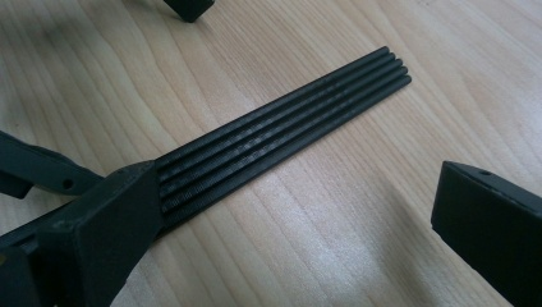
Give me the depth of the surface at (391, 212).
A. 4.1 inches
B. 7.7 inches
A.
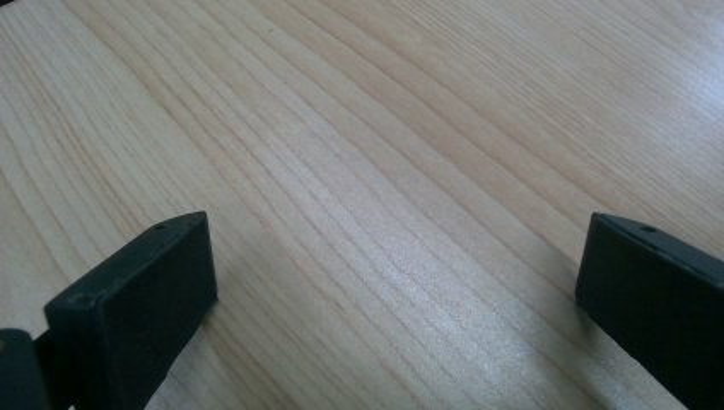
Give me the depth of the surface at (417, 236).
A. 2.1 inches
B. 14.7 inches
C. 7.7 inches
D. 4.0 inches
D.
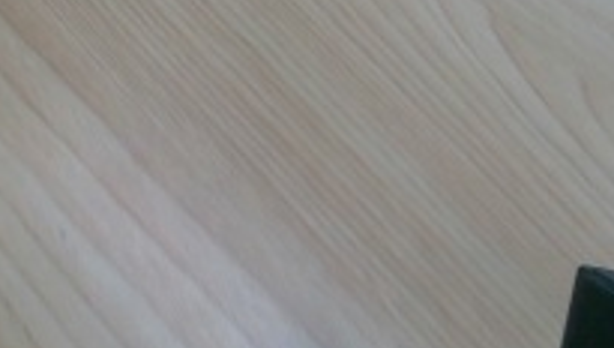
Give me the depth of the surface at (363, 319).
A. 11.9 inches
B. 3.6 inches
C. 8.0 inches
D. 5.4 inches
D.
